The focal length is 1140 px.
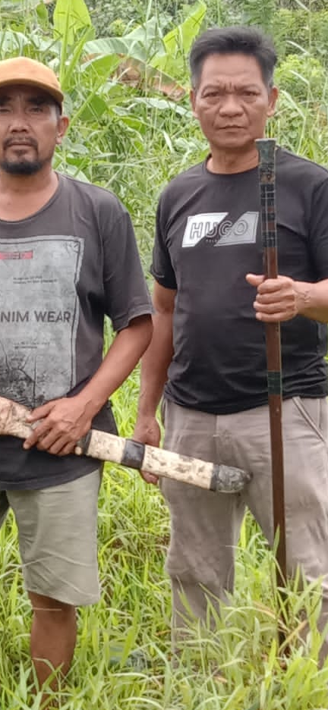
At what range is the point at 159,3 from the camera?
7.83 metres

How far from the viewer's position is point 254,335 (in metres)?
2.98

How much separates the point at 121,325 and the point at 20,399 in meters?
0.33

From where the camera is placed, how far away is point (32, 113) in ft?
9.88

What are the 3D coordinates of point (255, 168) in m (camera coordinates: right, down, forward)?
(0.24, -0.49, 3.03)

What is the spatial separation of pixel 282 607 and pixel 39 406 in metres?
0.82

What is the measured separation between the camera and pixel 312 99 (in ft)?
25.5

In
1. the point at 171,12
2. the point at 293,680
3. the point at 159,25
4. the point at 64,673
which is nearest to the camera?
the point at 293,680

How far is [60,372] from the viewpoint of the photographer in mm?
3003

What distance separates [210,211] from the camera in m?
3.03

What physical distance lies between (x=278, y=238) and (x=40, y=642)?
4.25ft

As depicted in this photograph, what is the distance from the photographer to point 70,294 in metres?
2.98

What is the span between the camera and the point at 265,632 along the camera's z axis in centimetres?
292

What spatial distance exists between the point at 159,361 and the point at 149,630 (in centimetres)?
95

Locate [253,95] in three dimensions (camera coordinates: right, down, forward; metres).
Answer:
(0.23, -0.66, 3.00)

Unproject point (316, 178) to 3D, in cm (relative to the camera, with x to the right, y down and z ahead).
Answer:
(38, -44, 292)

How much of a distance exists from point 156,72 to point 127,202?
4.91ft

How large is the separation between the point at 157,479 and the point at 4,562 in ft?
2.56

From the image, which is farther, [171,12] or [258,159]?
[171,12]

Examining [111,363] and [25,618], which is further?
[25,618]

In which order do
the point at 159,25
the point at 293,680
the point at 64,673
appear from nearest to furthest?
the point at 293,680, the point at 64,673, the point at 159,25

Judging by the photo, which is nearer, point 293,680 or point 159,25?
point 293,680

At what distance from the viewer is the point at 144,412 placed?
11.1 feet
